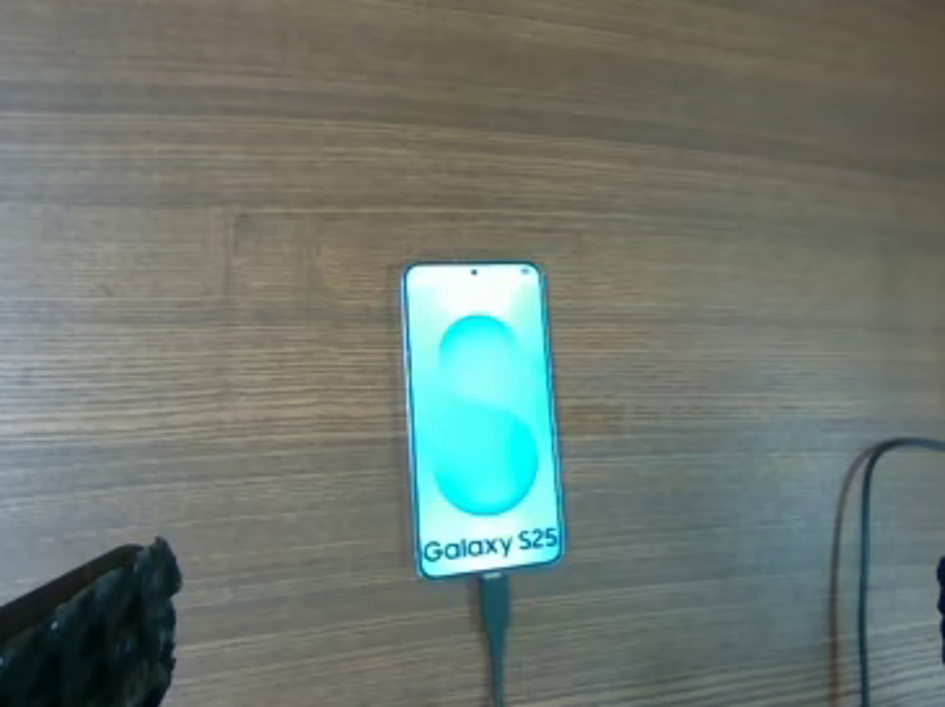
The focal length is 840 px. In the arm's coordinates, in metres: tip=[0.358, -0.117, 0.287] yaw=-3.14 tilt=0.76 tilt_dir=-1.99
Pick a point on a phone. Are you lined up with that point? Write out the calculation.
Phone: at (488, 524)
Going straight down, the gripper lands at: (325, 512)
Offset right in the image: about 0.072 m
Offset up in the image: about -0.005 m
Image right, in the arm's axes = (cos(yaw), sin(yaw)) = (cos(-3.14), sin(-3.14)) = (-1.000, -0.002)
Image up, in the arm's axes = (-sin(yaw), cos(yaw)) = (0.002, -1.000)
Move = offset right * image right + offset up * image up = 0.072 * (-1.000, -0.002) + (-0.005) * (0.002, -1.000) = (-0.072, 0.005) m
Goal = tip + move = (0.358, -0.117) + (-0.072, 0.005) = (0.286, -0.112) m
Distance to move = sqrt((-0.072)^2 + 0.005^2) = 0.072 m
Lined up (within 0.02 m)? 0.072 >= 0.02, so no
